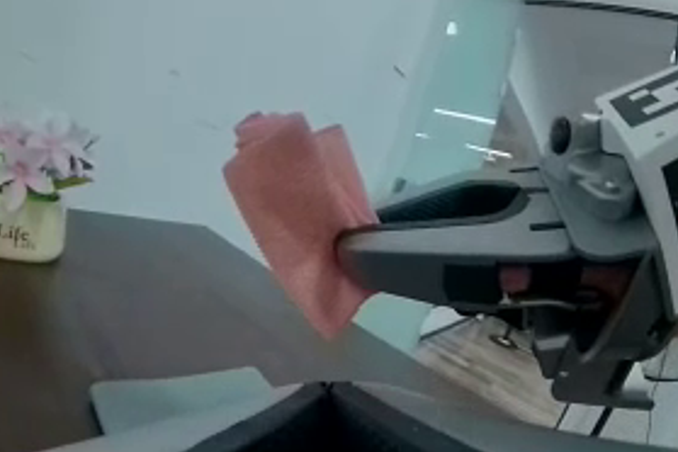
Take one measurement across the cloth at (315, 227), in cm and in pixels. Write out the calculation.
Real size: about 10.2 cm
Edge pixels: (266, 115), (354, 313)
Size in pixels = sqrt((354 - 266)^2 + (313 - 115)^2) = 217 px
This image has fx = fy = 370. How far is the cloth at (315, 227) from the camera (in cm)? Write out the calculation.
Distance from the camera = focal length * real size / size in pixels = 370 * 10.2 / 217 = 17.4 cm
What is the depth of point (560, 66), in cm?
240.7
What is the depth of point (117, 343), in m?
0.318
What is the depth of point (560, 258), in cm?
11.9
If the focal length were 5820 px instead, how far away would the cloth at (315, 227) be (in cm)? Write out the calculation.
Distance from the camera = focal length * real size / size in pixels = 5820 * 10.2 / 217 = 273.6 cm
